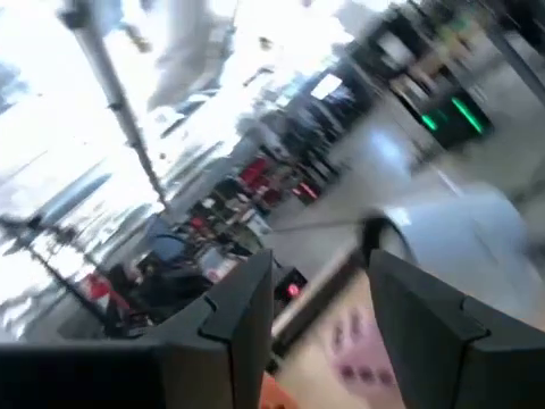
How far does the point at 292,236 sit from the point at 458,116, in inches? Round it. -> roughly 102 inches
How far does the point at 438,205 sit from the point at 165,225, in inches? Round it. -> roughly 192 inches
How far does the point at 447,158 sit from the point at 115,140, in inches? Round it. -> roughly 149 inches
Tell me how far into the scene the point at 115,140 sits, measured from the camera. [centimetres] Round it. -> I'd say 439 centimetres.
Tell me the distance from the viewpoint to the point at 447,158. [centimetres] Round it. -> It's roughly 386 centimetres from the lens.
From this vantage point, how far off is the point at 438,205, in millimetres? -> Around 382 millimetres.
